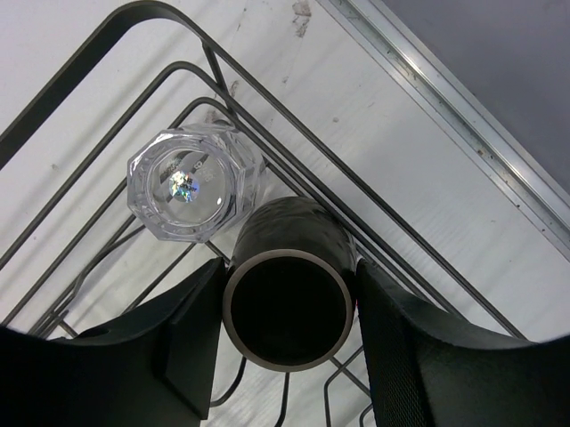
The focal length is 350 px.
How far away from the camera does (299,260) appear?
4.93 inches

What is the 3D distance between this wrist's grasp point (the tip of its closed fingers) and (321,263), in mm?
28

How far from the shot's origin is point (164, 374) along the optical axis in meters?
0.076

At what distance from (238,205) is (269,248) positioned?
39 millimetres

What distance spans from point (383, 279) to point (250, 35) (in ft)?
0.628

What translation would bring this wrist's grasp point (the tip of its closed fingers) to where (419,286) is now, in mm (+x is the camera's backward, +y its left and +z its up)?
(-81, -86, -27)

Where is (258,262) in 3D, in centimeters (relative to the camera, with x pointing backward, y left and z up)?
(-12.5, 1.2, -1.6)

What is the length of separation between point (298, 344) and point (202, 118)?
16.6 cm

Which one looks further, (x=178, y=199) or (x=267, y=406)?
(x=267, y=406)

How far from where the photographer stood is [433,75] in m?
0.239

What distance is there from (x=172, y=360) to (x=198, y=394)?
0.029 meters

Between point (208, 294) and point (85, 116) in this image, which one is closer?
point (208, 294)

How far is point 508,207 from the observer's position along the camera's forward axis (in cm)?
22.6

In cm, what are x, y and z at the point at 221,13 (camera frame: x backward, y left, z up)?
(-23.1, 4.7, 13.7)

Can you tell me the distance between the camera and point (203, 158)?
142 mm

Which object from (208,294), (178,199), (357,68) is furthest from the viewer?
(357,68)

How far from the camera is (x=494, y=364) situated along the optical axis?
4.8cm

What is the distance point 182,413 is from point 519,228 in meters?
0.228

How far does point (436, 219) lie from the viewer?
22.9cm

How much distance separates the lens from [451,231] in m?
0.229

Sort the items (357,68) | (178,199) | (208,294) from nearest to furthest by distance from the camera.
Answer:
(208,294)
(178,199)
(357,68)

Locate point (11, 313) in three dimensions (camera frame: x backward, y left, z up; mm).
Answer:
(-254, 207, -70)

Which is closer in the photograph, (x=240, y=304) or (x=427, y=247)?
(x=240, y=304)

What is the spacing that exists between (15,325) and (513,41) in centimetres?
37.9

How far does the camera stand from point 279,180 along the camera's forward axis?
9.18 inches

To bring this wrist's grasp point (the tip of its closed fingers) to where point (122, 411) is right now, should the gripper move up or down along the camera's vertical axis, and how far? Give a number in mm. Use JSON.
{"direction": "down", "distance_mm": 17}

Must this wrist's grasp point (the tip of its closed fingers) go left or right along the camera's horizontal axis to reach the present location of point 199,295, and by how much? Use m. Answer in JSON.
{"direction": "left", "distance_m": 0.026}
